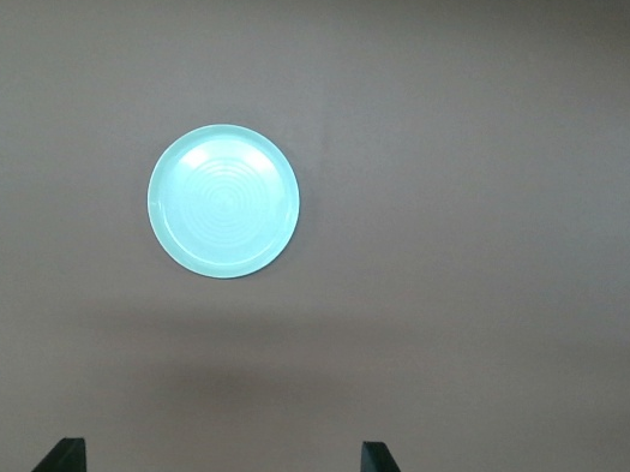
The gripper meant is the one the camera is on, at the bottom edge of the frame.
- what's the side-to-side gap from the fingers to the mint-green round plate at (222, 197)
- About 3.0 cm to the left, I think.
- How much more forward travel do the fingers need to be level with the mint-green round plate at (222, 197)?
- 43.0 cm along the approach axis.
